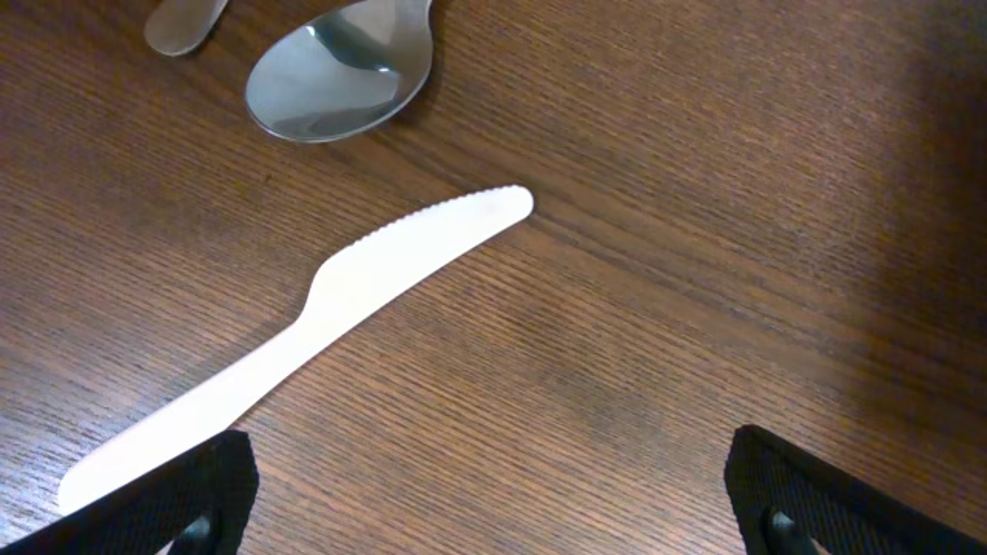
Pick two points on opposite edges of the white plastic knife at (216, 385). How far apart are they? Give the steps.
True span ≈ 17.1 cm
Edges: (58, 498), (497, 188)
Span in the image = sqrt((497 - 58)^2 + (498 - 188)^2) = 537 px
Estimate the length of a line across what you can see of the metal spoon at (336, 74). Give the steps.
True span ≈ 6.0 cm
Edges: (248, 106), (431, 41)
Span in the image = sqrt((431 - 248)^2 + (106 - 41)^2) = 194 px
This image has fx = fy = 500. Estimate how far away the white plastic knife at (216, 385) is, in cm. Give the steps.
Depth = focal length * true span / span in the image = 500 * 17.1 / 537 = 15.9 cm
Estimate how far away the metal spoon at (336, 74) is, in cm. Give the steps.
Depth = focal length * true span / span in the image = 500 * 6.0 / 194 = 15.5 cm
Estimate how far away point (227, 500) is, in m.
0.086
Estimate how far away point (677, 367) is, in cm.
16.0
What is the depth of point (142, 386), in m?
0.161
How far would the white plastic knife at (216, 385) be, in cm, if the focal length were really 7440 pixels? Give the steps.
Depth = focal length * true span / span in the image = 7440 * 17.1 / 537 = 236.9 cm
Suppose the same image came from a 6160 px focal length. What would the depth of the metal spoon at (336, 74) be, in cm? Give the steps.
Depth = focal length * true span / span in the image = 6160 * 6.0 / 194 = 190.5 cm
